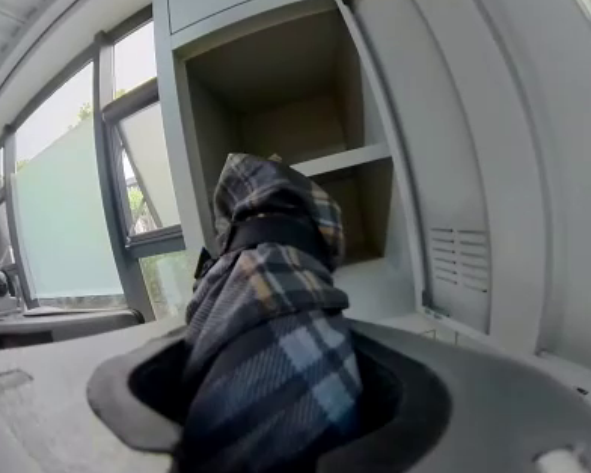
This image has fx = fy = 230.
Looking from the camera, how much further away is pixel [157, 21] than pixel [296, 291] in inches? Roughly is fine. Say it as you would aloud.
Six inches
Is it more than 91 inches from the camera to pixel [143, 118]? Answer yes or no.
No
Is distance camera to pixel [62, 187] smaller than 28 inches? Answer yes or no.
No
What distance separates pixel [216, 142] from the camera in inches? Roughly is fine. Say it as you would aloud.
Sixteen inches
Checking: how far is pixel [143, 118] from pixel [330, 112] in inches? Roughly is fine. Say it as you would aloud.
Forty-six inches
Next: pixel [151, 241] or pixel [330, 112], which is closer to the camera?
Pixel [330, 112]
